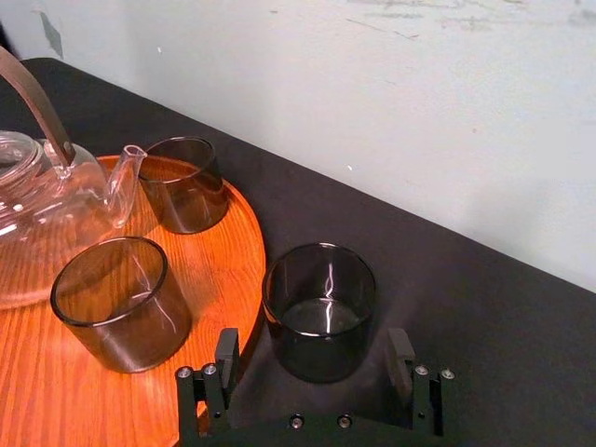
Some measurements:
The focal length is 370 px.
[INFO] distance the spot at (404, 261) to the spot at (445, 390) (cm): 15.9
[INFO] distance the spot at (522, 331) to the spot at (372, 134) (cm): 19.6
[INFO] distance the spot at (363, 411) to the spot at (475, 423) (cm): 6.2
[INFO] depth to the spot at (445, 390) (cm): 14.3
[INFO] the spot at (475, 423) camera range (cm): 20.4
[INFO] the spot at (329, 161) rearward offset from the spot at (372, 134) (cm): 5.5
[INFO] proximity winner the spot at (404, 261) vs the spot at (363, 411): spot at (363, 411)
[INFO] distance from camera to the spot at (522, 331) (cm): 24.4
